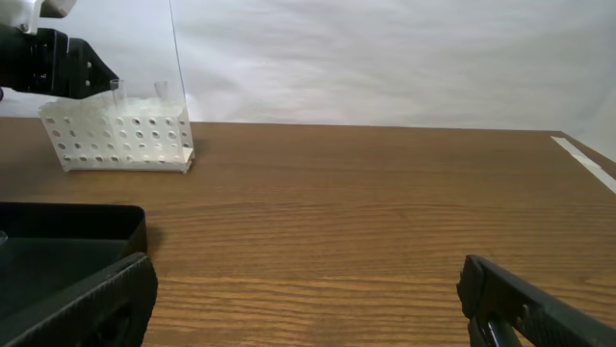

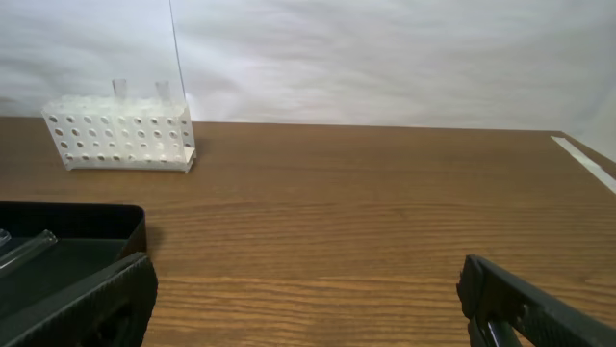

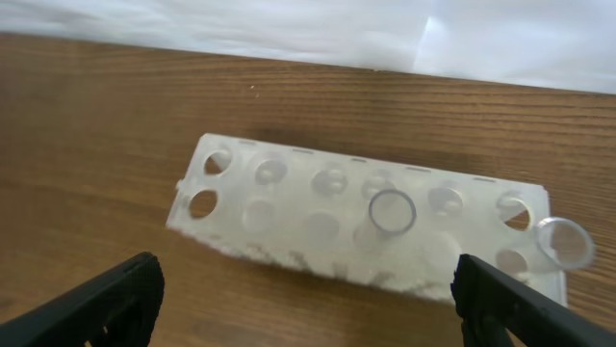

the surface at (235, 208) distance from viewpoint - 0.16 metres.
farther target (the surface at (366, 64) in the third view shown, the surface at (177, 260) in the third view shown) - The surface at (366, 64) in the third view shown.
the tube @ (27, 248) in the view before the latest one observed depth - 0.31 metres.
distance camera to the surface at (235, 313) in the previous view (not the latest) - 0.27 metres.
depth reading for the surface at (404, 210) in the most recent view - 0.15 metres.
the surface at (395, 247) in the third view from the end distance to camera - 0.35 metres.
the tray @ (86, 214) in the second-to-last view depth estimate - 0.32 metres.
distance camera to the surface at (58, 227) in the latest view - 0.27 metres.
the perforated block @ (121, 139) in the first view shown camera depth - 0.44 metres.
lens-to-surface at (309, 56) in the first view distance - 0.57 metres.
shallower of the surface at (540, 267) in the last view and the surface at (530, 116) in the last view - The surface at (540, 267) in the last view.
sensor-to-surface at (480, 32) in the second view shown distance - 0.55 metres.
